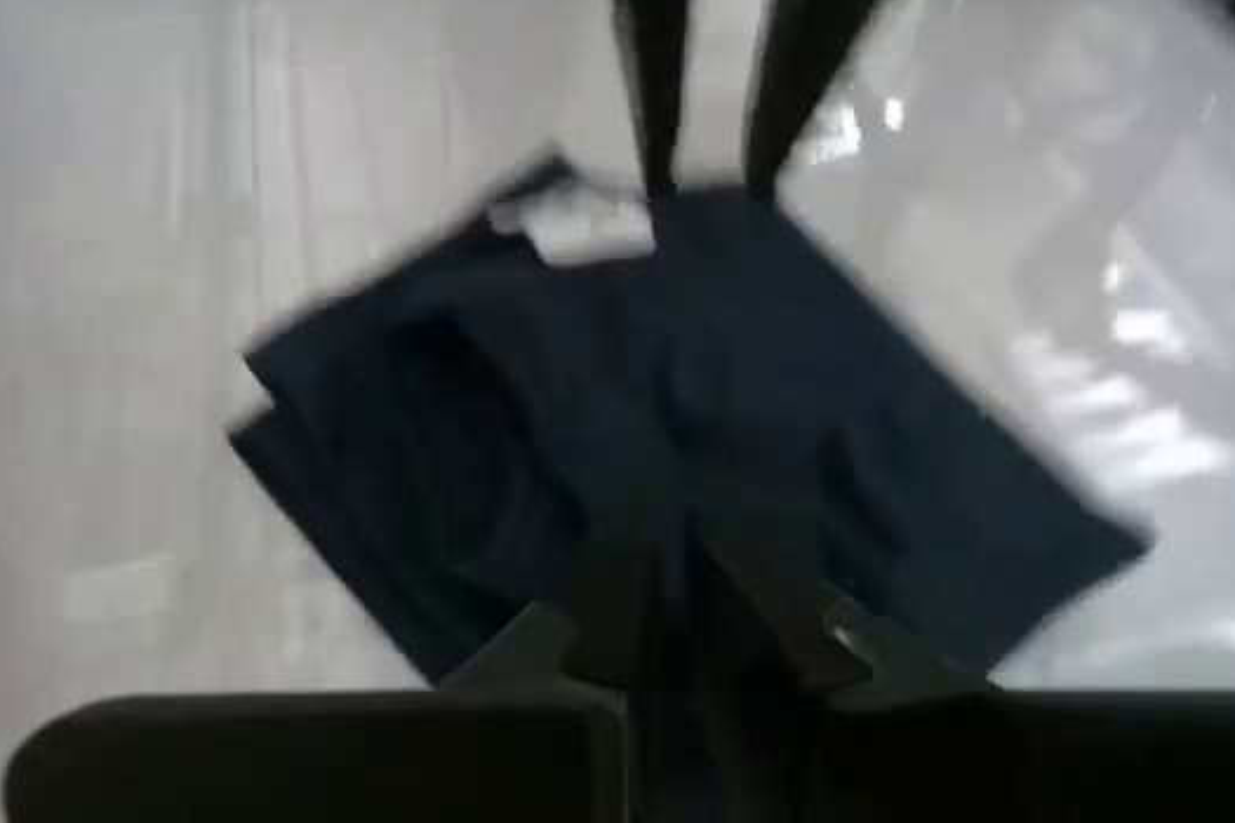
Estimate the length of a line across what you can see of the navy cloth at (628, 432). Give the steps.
Physical size ≈ 23.7 cm
Edges: (234, 439), (996, 426)
Apparent size = √((996 - 234)² + (439 - 426)²) = 762 px
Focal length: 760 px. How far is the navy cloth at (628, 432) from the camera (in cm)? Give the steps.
Distance = focal length × physical size / apparent size = 760 × 23.7 / 762 = 23.6 cm
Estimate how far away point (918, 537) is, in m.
0.22
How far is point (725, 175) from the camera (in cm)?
30.5
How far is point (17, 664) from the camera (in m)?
0.18
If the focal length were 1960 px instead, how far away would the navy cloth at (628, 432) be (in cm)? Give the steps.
Distance = focal length × physical size / apparent size = 1960 × 23.7 / 762 = 61.0 cm
